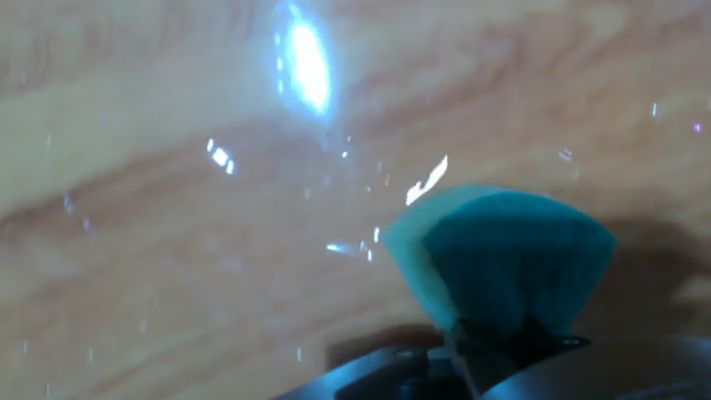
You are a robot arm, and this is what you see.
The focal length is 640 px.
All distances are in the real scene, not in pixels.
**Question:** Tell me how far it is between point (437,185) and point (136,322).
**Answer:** Around 12 cm

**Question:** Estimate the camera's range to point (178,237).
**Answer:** Around 23 cm

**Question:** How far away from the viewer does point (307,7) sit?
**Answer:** Around 22 cm

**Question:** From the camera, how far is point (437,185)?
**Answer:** Around 23 cm

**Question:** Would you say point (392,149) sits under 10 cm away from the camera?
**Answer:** No

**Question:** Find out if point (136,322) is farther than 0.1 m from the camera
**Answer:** Yes

